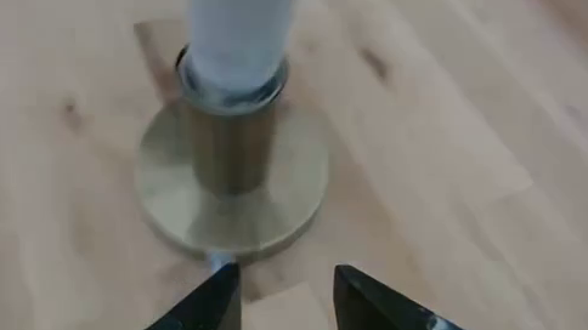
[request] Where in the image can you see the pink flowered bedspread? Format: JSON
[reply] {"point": null}
